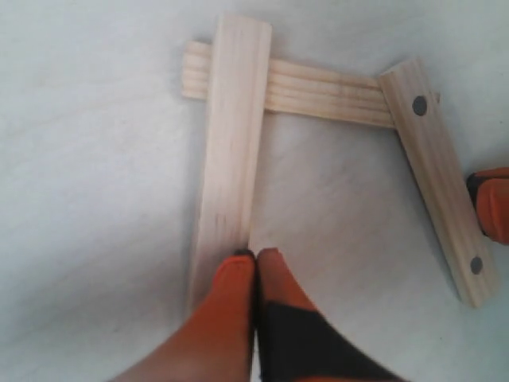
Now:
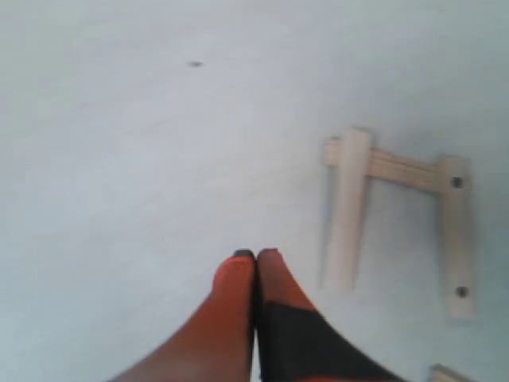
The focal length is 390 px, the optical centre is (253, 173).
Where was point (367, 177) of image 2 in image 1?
[264, 113]
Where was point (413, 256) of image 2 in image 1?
[354, 247]
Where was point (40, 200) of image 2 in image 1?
out of view
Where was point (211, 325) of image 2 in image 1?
on the gripper
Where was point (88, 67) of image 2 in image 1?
out of view
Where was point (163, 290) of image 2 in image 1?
out of view
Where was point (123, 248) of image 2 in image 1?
out of view
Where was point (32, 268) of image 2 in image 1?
out of view
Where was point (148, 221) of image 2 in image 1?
out of view
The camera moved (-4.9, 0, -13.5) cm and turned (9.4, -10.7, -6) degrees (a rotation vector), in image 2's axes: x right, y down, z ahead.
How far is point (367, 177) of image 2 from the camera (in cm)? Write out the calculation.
In image 1: (264, 113)
Lens distortion: small
Corrected for the turn = (264, 113) rotated by (-9.4, 10.7, 6) degrees = (341, 182)
Disparity in x = 341 - 367 = -26 px
Pixels from centre = 341 - 253 = 88 px
Depth = (focal length · move right - pixels from centre · move ahead) / disparity = (390 · (-4.9) - 88 · (-13.5)) / (-26) = (-1911 - (-1188)) / (-26) = -723 / (-26) = 27.8 cm
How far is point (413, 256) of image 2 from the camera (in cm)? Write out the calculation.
In image 1: (354, 247)
Lens distortion: small
Corrected for the turn = (354, 247) rotated by (-9.4, 10.7, 6) degrees = (431, 340)
Disparity in y = 340 - 256 = 84 px
Pixels from centre = 340 - 173 = 167 px
Depth = (focal length · move down - pixels from centre · move ahead) / disparity = (390 · 0 - 167 · (-13.5)) / 84 = (0 - (-2254.5)) / 84 = 2254.5 / 84 = 26.8 cm
